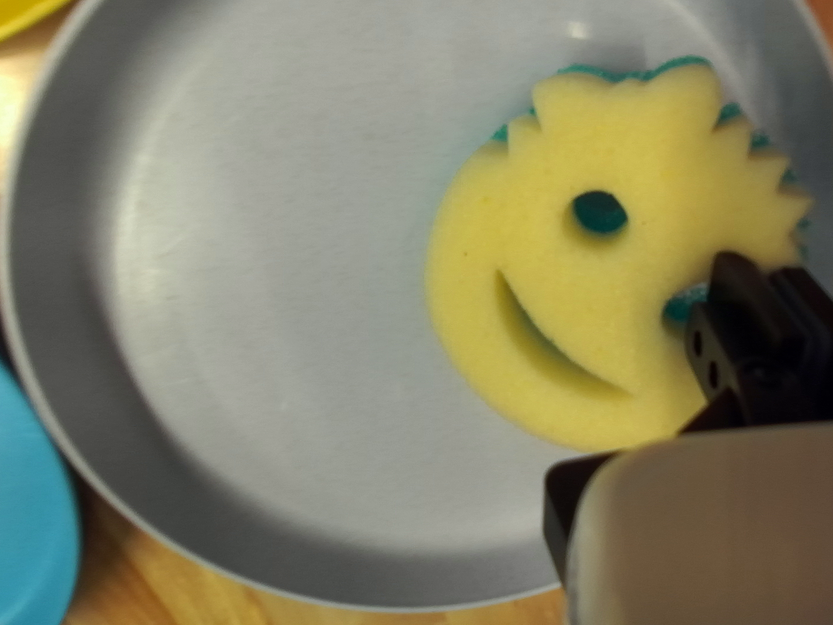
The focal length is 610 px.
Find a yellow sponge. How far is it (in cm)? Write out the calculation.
Location: (555, 254)
Endpoints: (481, 396), (739, 114)
Apparent span = sqrt((739 - 481)^2 + (396 - 114)^2) = 382 px
Actual span: about 9.6 cm
Depth = focal length * actual span / apparent span = 610 * 9.6 / 382 = 15.3 cm
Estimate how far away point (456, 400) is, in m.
0.225
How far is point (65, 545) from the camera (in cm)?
20.4
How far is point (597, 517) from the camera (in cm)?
7.2
